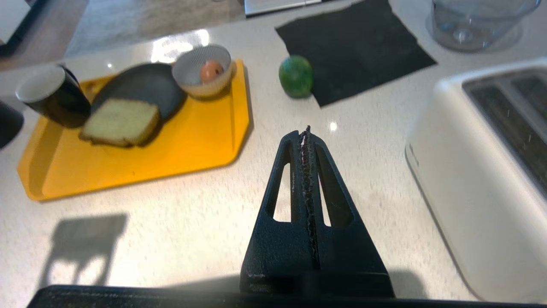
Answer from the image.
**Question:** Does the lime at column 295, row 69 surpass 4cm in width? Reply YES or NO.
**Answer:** YES

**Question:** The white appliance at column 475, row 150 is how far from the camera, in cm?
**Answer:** 25.4cm

